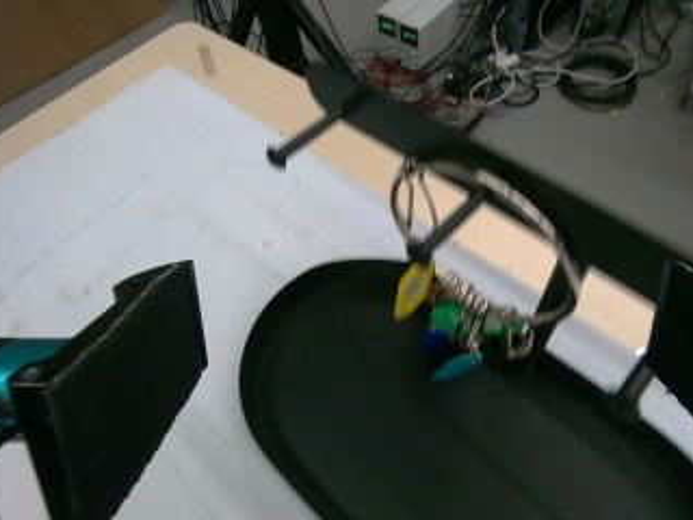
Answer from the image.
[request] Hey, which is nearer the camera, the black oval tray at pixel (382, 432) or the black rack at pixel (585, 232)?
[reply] the black rack
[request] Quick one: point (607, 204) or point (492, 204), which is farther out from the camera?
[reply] point (607, 204)
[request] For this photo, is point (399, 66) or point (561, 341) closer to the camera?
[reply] point (561, 341)
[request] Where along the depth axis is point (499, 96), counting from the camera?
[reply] 139.6 cm
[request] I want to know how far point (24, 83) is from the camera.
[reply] 166.3 cm
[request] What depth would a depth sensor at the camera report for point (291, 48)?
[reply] 143.0 cm
